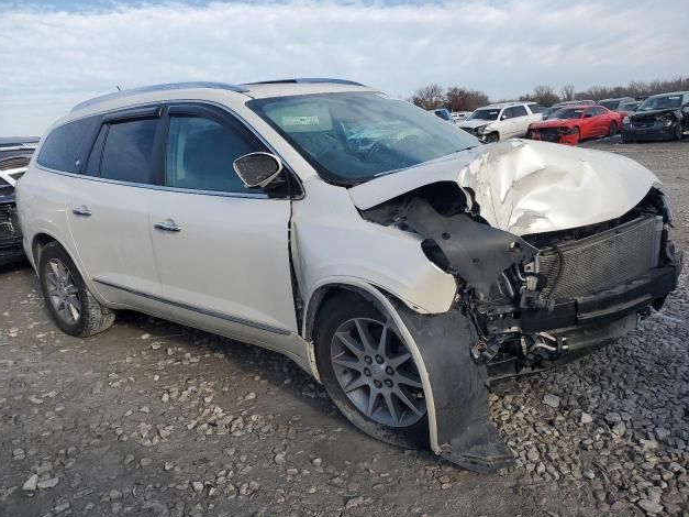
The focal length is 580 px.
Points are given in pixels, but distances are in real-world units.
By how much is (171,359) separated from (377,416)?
1931 millimetres

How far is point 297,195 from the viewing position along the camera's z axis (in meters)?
3.02

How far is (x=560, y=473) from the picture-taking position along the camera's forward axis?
2552 mm

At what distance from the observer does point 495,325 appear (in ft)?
8.68

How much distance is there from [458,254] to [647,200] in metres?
1.53

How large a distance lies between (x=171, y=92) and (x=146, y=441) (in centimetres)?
218

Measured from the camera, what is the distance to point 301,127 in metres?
3.35

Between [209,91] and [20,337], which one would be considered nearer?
[209,91]

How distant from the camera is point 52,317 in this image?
508 centimetres

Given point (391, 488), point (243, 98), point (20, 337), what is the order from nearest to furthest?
point (391, 488) → point (243, 98) → point (20, 337)

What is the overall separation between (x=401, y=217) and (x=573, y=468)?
53.7 inches

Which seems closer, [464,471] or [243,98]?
[464,471]

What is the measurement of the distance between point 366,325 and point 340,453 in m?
0.66

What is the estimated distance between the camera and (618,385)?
3235 millimetres

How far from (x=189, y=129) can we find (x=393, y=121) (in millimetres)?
1305

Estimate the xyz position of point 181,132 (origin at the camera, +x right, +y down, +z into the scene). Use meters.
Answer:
(-1.02, -0.79, 3.63)

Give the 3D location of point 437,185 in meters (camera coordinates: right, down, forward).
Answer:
(0.43, -0.34, 2.67)

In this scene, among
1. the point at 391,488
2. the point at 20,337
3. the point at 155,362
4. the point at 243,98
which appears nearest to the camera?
the point at 391,488

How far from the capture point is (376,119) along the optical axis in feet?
12.1

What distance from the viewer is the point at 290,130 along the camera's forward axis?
3.28 metres

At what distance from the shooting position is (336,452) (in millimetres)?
2881

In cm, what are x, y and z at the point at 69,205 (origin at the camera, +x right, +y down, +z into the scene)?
(-207, -40, 435)

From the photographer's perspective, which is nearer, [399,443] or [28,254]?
[399,443]
